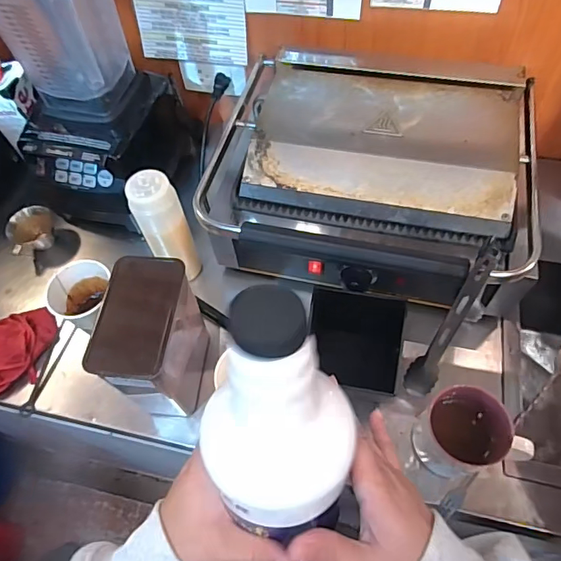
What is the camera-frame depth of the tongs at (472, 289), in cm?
52.3
